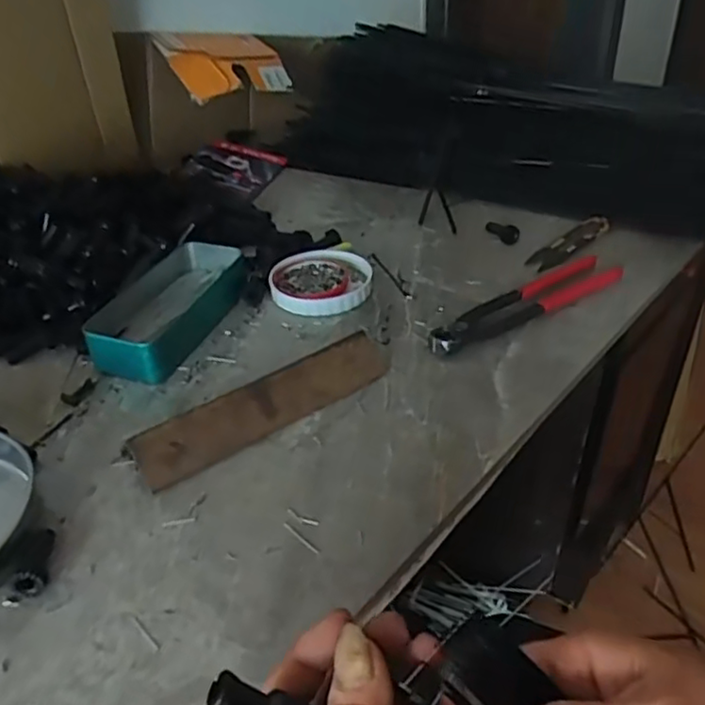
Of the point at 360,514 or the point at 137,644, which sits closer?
the point at 137,644

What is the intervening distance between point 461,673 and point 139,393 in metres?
0.321

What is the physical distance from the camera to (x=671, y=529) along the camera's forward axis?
1.359 meters

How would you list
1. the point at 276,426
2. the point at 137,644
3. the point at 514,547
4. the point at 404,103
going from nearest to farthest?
the point at 137,644
the point at 276,426
the point at 404,103
the point at 514,547

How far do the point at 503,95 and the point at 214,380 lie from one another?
54.1cm

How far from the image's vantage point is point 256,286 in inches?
23.53

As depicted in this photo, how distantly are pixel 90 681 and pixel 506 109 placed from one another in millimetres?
761

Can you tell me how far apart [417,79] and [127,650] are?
76.6 cm

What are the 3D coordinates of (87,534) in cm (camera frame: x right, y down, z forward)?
(-15.4, 10.6, 38.4)

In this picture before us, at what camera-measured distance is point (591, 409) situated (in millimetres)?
853

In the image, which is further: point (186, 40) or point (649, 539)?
point (649, 539)

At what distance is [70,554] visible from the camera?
372 mm

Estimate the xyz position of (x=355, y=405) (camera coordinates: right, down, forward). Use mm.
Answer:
(2, 37, 461)

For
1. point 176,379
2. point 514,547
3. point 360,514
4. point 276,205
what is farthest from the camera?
point 514,547

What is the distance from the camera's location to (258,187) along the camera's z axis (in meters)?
0.810

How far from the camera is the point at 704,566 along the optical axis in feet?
4.224

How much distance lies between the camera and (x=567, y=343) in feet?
1.691

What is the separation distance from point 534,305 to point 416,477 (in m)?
0.209

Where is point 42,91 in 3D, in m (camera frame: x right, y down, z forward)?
(-0.376, -0.317, 0.804)

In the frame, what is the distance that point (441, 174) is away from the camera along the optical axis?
824 millimetres

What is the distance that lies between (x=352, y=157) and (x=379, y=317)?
1.305 feet

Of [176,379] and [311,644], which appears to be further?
[176,379]

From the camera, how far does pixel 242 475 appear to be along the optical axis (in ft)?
1.354
